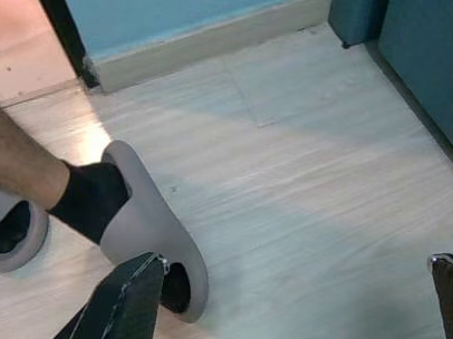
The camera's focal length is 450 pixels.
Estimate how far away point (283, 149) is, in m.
0.71
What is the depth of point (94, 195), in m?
0.56
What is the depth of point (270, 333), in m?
0.59
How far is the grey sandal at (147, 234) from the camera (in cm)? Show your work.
Real size: about 9.3 cm
Endpoints: (110, 259), (176, 217)
Apparent size = sqrt((176 - 110)^2 + (259 - 217)^2) = 78 px
Depth = focal length * real size / apparent size = 450 * 9.3 / 78 = 53.7 cm
